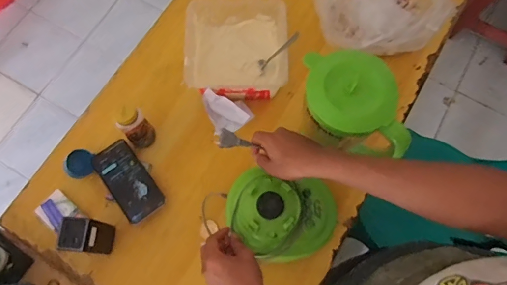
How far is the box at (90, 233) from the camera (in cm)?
69.2
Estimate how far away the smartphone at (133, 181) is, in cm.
76.4
